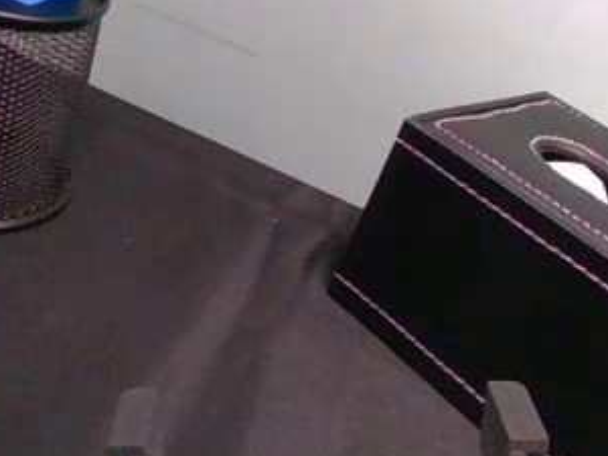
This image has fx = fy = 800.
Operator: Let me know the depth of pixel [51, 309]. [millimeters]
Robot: I'd estimate 305 millimeters.
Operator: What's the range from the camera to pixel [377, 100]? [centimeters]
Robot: Somewhere near 69.3 centimeters.
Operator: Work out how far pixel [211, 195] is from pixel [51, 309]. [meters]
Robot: Around 0.119 meters.
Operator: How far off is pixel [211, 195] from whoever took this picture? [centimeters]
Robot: About 40.2 centimeters.
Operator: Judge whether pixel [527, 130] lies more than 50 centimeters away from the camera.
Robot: no
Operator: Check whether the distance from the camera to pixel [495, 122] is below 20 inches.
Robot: yes
